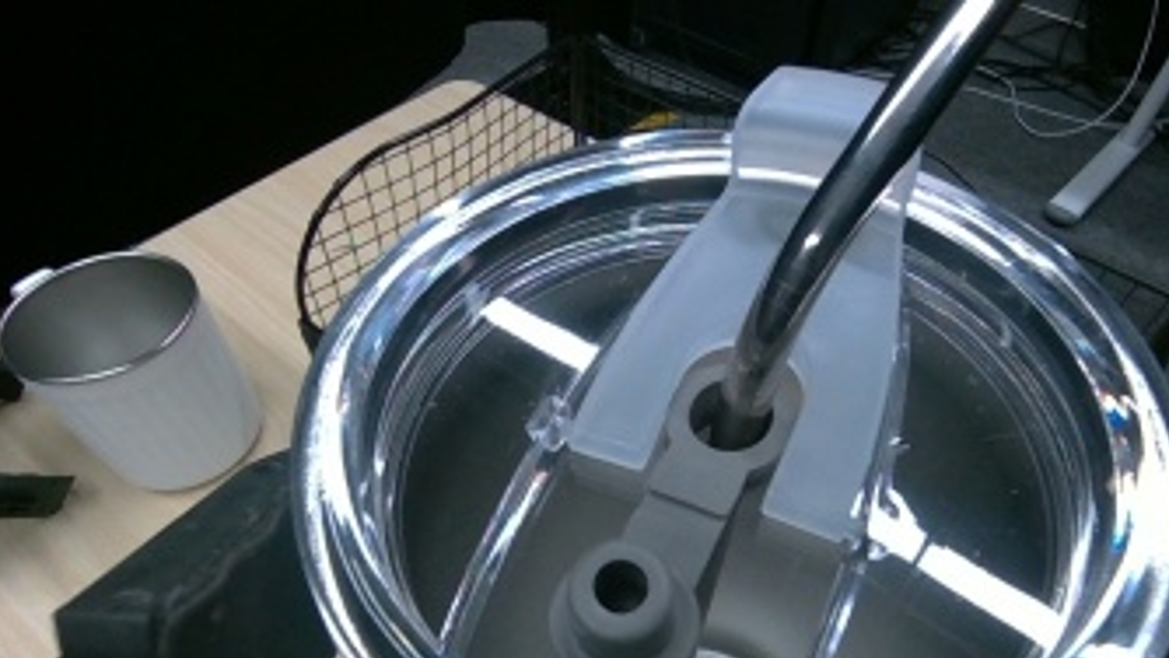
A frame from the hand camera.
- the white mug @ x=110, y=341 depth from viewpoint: 39 centimetres.
